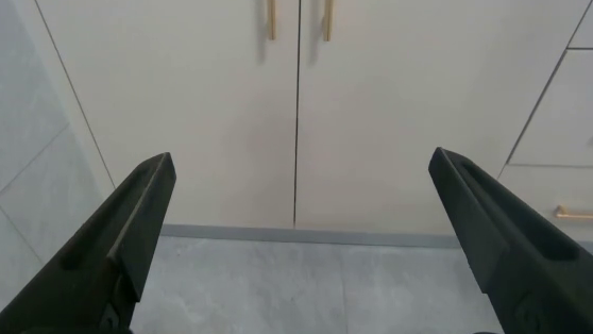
I'm checking: the spot at pixel (452, 270) further than 53cm from the camera? yes
What's the depth to the spot at pixel (393, 311)? 78.9cm
Estimate how far from the lens the spot at pixel (308, 40) is. 54.7cm
